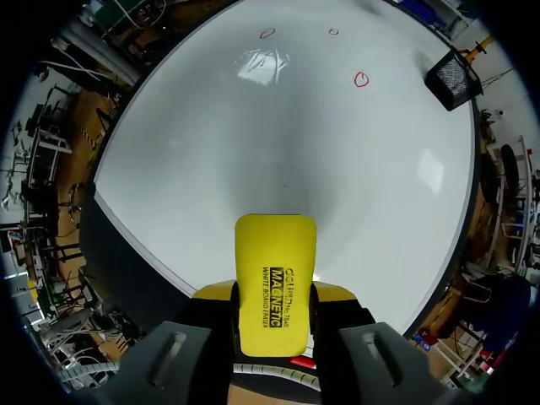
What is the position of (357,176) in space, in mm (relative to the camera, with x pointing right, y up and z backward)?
(89, 32, -175)

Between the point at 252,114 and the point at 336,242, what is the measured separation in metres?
0.168

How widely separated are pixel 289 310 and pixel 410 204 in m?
0.189

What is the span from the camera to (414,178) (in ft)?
0.560

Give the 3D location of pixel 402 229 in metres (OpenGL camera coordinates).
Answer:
(0.153, -0.027, -0.172)

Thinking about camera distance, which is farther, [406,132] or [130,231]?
[130,231]

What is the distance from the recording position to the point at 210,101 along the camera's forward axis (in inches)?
7.23

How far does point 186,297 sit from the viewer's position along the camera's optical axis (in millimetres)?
187

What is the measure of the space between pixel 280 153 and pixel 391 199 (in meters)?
0.138

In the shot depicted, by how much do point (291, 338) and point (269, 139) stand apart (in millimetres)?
179

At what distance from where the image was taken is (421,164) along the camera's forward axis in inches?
6.69

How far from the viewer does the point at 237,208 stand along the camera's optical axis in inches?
7.18

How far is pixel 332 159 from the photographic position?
6.96 inches

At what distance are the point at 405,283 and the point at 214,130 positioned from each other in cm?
30.7

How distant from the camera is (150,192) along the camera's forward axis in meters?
0.188

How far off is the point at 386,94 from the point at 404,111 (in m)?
0.035

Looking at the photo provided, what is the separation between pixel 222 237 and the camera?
183 mm

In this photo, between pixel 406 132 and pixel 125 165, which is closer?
pixel 406 132

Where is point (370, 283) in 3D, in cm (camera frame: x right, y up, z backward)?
(11.4, -9.1, -17.5)

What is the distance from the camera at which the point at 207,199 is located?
18.4cm
